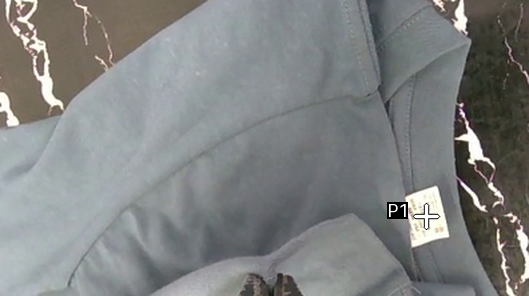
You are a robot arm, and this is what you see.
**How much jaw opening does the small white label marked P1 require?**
0.017 meters

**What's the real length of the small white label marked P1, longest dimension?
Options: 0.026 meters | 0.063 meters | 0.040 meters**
0.026 meters

